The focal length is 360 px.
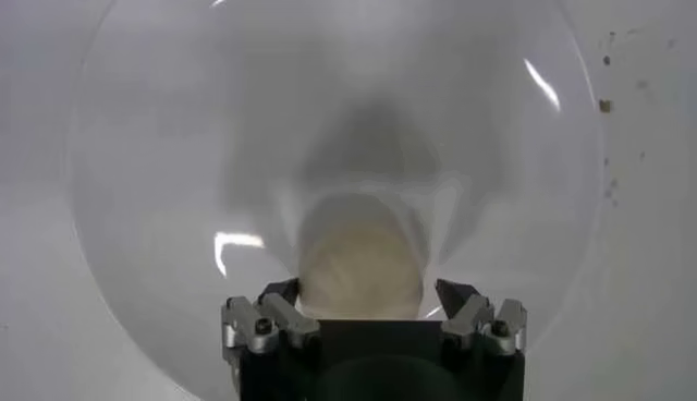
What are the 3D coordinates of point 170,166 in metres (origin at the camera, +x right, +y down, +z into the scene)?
(-0.109, -0.023, 0.215)

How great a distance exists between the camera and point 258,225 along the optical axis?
231mm

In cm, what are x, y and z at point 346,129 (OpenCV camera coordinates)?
(-0.4, -4.8, 22.8)

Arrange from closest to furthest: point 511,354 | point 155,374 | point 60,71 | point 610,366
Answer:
point 511,354 → point 60,71 → point 155,374 → point 610,366

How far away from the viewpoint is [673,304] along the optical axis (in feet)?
0.92

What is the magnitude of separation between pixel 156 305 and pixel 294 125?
13.9 centimetres

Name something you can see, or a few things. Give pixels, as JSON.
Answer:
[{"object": "bun", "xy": [359, 255]}]

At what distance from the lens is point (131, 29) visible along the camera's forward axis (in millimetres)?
191

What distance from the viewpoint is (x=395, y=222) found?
9.35 inches

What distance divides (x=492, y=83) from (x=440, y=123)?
42mm

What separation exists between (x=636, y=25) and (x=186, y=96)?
30.0cm

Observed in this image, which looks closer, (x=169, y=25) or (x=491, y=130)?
(x=169, y=25)

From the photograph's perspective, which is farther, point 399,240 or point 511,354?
point 399,240

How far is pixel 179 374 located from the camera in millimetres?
219

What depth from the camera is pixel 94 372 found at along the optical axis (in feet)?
0.78

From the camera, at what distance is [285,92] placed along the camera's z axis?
0.719 ft

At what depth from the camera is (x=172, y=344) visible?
0.720 ft

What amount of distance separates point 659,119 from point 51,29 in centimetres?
40.2
